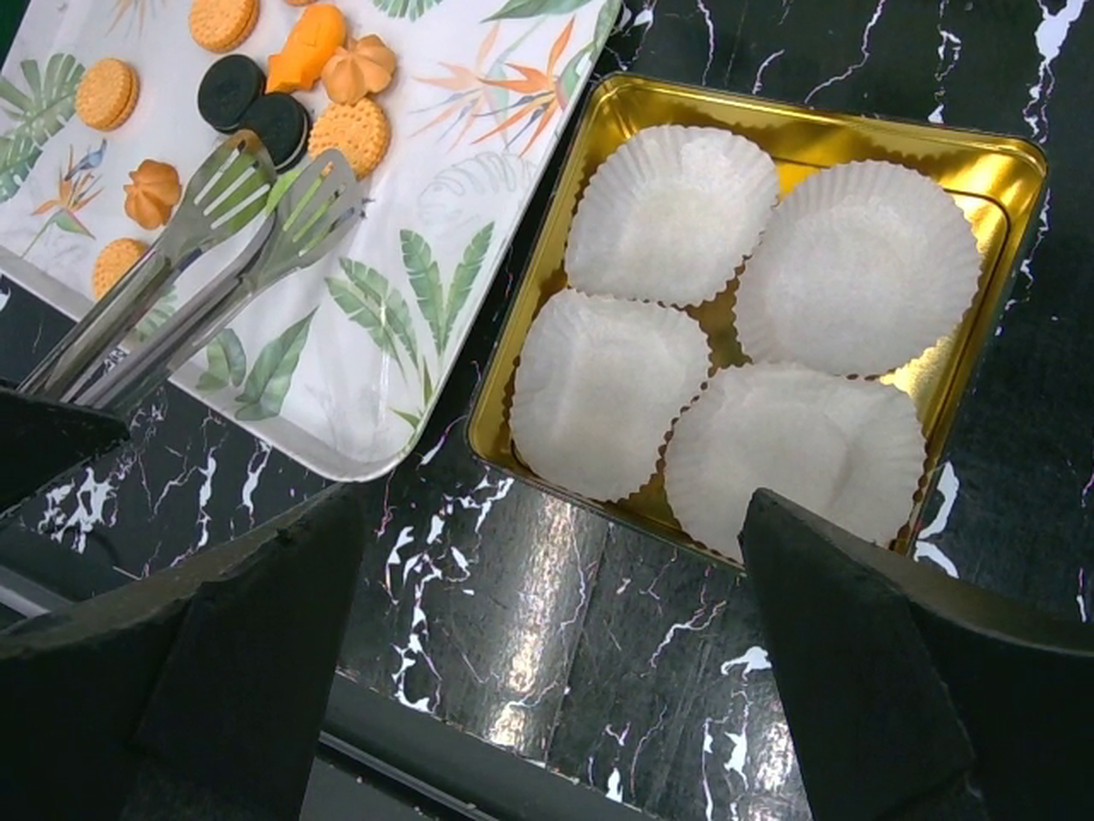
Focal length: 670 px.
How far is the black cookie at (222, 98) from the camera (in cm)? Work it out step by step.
Real size ≈ 4.5 cm
Opposite edges: (207, 121), (250, 59)
Size in the image = √((250 - 207)² + (121 - 59)²) = 75 px
Depth = focal length · real size / size in the image = 670 · 4.5 / 75 = 40.2 cm
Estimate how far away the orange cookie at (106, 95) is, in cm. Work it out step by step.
Real size ≈ 4.7 cm
Opposite edges: (91, 127), (123, 63)
Size in the image = √((123 - 91)² + (127 - 63)²) = 72 px
Depth = focal length · real size / size in the image = 670 · 4.7 / 72 = 43.7 cm
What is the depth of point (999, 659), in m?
0.062
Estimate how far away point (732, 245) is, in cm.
27.7
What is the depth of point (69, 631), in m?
0.071
